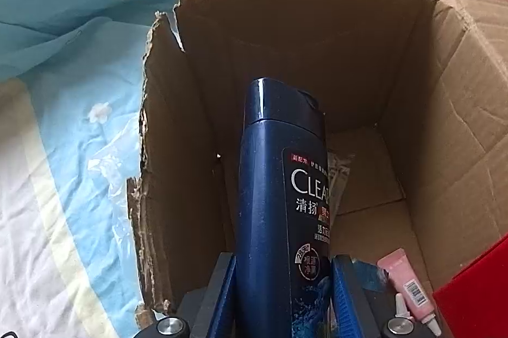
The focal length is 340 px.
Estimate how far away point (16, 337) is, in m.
0.21
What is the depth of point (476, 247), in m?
0.18
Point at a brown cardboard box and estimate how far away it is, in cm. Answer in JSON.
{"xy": [463, 120], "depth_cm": 18.0}
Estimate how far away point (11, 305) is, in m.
0.22
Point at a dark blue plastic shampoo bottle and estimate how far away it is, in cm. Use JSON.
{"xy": [282, 242], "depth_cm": 10.3}
